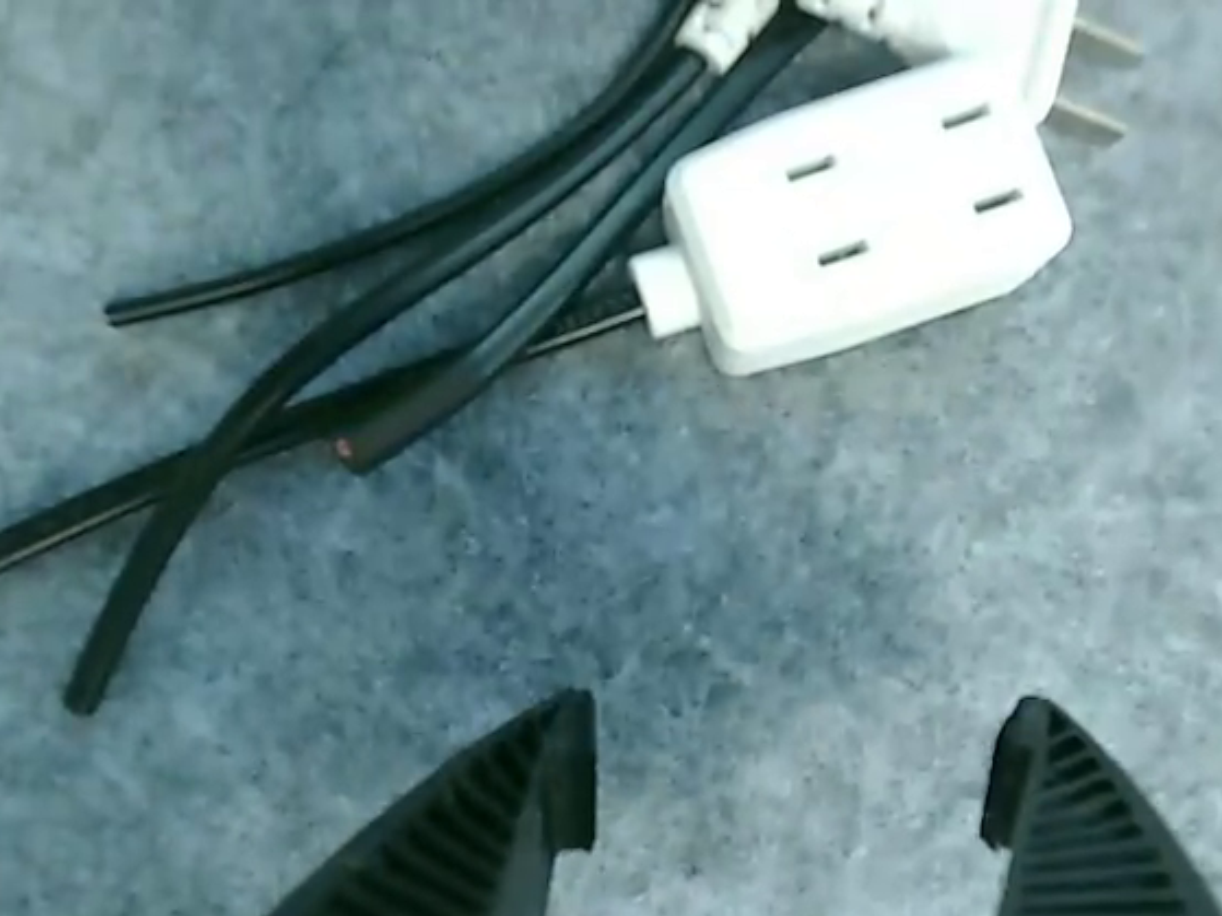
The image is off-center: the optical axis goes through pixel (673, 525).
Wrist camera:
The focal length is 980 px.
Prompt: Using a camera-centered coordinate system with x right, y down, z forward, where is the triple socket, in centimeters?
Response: (2.4, -4.2, 13.1)

